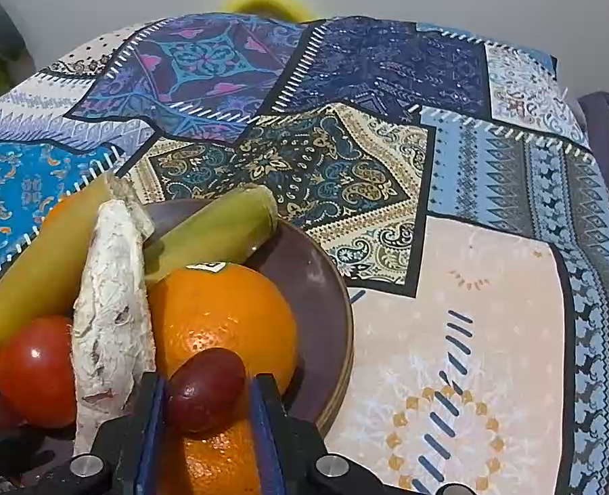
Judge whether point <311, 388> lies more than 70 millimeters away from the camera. yes
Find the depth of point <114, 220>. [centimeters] Point <114, 220> sits about 12.6 centimeters away.
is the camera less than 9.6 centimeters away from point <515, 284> no
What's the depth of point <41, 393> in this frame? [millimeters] Depth: 131 millimeters.
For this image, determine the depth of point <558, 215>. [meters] I'd say 0.285 meters.
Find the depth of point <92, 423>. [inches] Maybe 4.1 inches.
